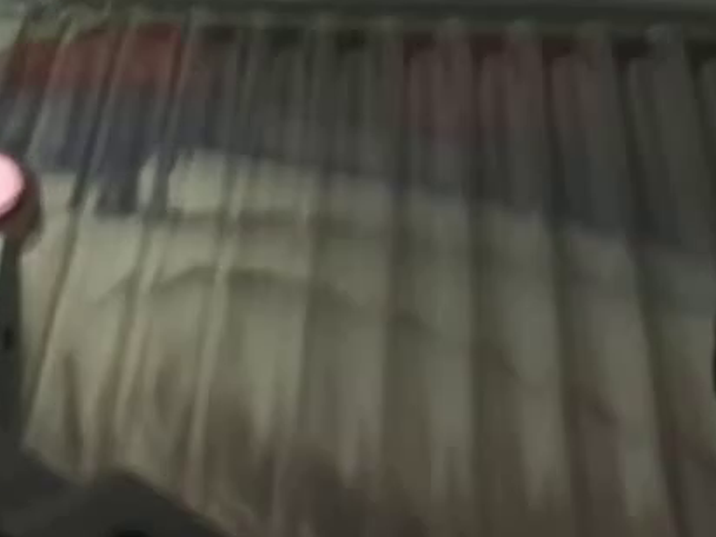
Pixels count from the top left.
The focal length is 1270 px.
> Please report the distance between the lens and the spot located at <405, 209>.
It's 7.8 inches away.
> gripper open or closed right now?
Can't tell for sure, since no pair of jaws is clearly visible in this blurry frame.
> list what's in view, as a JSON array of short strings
["large ridged or pleated surface", "pink rounded object at left edge", "dark shape at bottom left"]
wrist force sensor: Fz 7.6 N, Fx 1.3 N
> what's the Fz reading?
Fz reads 7.6 N.
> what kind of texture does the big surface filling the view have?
It has repeated ridges or folds running roughly top to bottom.
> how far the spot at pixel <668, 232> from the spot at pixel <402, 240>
1.5 inches
